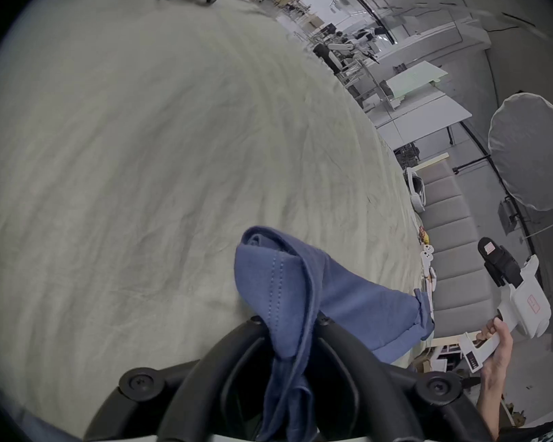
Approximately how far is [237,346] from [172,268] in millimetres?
60

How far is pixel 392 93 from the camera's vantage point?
2737 mm

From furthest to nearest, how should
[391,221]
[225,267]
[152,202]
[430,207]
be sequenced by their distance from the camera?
[430,207] → [391,221] → [225,267] → [152,202]

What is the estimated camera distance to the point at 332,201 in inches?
9.85

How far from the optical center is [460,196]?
2.650 feet

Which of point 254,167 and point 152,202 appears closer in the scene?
point 152,202

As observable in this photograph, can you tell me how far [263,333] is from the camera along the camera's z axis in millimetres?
81

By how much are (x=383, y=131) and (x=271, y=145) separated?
3657mm

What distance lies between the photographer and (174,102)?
0.129 m

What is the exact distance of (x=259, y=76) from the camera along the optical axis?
23.0cm

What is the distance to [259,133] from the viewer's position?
0.189 meters

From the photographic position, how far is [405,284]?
0.426 metres

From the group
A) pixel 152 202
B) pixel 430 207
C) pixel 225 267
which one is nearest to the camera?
pixel 152 202

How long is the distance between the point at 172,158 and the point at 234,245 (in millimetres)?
76

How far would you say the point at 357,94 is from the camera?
3943mm

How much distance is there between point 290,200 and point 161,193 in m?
0.119

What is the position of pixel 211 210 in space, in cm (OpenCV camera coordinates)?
(-4.5, -0.7, 12.9)

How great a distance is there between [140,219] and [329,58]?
4103mm

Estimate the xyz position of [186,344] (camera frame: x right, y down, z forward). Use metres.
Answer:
(-0.053, 0.070, 0.090)

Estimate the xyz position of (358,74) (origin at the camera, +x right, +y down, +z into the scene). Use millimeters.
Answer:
(1740, -3292, 3223)

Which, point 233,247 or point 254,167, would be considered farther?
point 254,167

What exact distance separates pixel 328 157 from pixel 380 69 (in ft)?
18.956

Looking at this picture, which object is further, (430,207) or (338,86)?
(430,207)
